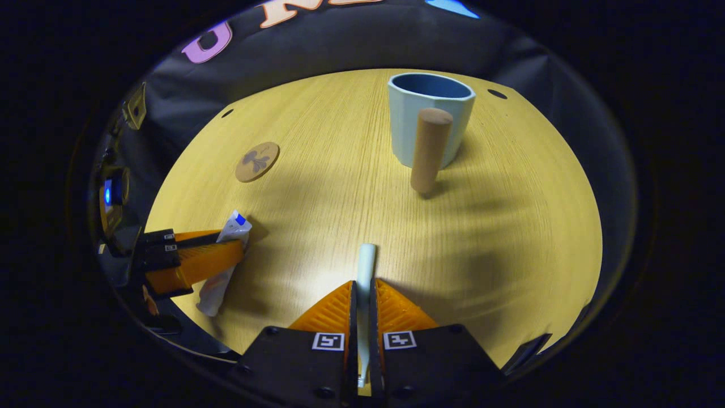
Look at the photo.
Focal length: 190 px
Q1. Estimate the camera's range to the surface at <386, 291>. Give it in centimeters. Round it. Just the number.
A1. 12

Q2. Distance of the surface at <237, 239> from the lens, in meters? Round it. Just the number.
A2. 0.16

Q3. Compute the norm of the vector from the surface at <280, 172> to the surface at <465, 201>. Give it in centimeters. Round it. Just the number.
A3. 23

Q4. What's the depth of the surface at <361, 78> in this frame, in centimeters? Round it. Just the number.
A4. 35

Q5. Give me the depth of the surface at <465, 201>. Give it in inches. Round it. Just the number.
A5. 7

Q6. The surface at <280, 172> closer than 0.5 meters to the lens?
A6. Yes.

